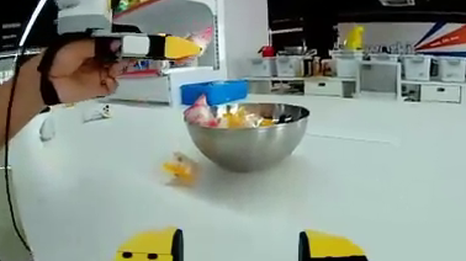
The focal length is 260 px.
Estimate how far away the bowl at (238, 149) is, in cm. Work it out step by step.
Physical span: about 15.7 cm
Opposite edges: (191, 137), (301, 137)
Apparent span = 301 - 191 = 110 px
Distance = focal length * physical span / apparent span = 260 * 15.7 / 110 = 37.1 cm
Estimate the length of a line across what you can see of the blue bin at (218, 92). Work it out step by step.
Physical span: about 30.9 cm
Opposite edges: (182, 96), (247, 90)
Apparent span = sqrt((247 - 182)^2 + (96 - 90)^2) = 65 px
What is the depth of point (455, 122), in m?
0.580
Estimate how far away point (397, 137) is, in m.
0.517
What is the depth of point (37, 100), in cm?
23.9
